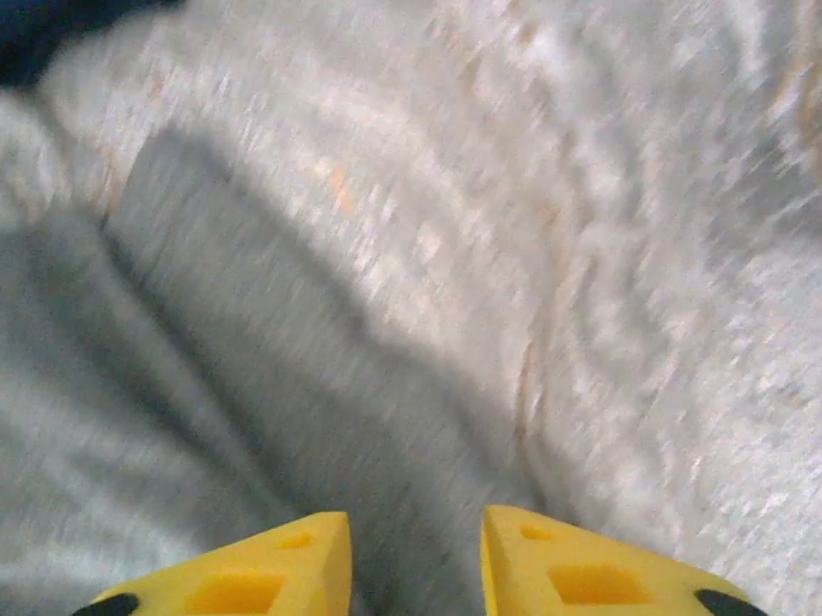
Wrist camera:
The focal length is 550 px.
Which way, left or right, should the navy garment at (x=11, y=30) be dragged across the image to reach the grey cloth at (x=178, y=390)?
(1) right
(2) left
1
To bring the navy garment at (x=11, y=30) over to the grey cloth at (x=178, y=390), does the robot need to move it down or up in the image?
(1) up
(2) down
2
